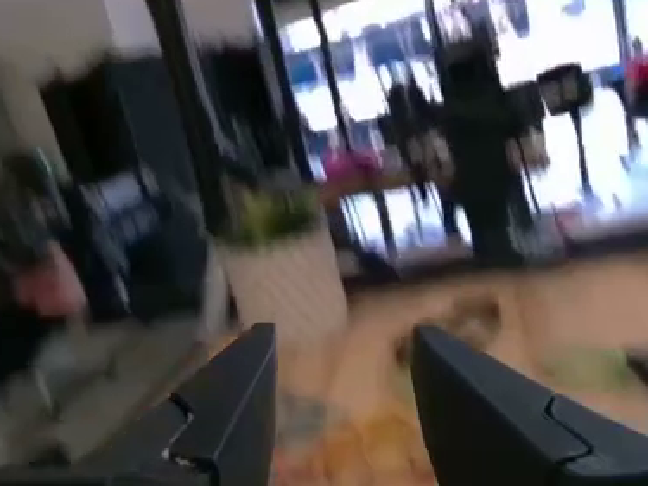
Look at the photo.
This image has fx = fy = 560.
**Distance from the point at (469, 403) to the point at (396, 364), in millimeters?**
About 488 mm

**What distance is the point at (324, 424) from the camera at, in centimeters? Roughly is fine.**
About 48 cm

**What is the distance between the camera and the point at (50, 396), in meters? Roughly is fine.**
About 2.77 m

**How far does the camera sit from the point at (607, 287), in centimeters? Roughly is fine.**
About 62 cm

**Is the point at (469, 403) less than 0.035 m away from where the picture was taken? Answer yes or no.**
No

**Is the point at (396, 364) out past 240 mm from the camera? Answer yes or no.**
Yes

